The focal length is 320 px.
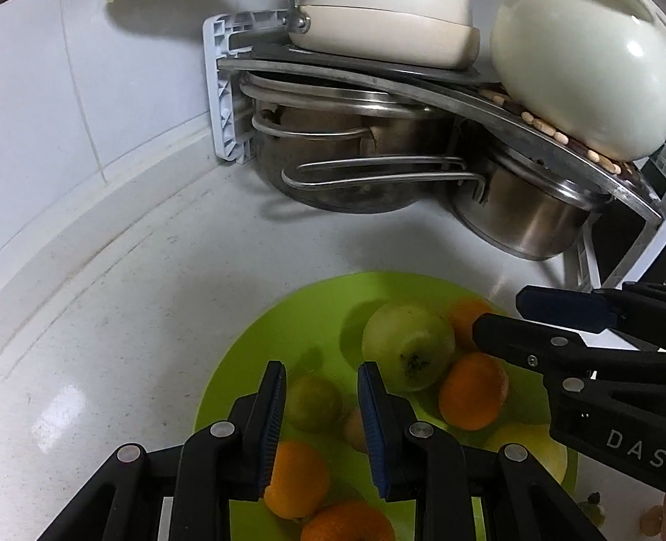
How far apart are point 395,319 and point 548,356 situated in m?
0.08

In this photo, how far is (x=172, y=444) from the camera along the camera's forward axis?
13.8 centimetres

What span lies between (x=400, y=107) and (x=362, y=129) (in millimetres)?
31

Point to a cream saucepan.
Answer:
(387,12)

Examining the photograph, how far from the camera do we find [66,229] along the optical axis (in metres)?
0.19

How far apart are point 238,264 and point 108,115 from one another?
0.578ft

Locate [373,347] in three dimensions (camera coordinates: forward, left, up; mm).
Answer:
(147, -20, -36)

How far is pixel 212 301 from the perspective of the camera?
206 millimetres

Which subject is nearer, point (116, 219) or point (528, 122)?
point (528, 122)

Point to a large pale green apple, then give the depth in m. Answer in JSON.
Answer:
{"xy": [408, 344], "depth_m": 0.142}

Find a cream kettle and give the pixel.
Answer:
[583,69]

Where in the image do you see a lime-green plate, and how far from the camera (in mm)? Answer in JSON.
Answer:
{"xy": [253, 347], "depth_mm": 165}

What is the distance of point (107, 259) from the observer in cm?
22.3

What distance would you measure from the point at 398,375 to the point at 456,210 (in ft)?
0.66

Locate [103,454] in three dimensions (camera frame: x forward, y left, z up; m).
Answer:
(0.124, 0.133, -0.104)

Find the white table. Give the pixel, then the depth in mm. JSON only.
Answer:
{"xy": [67, 352], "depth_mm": 162}

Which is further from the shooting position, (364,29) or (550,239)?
(550,239)

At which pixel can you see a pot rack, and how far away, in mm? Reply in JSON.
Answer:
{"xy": [222, 89], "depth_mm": 249}

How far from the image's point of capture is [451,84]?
0.19 meters

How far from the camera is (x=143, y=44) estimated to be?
7.11 inches

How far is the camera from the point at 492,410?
0.13m

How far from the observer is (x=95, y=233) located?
8.55 inches

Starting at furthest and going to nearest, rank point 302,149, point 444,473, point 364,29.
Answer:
point 302,149
point 364,29
point 444,473
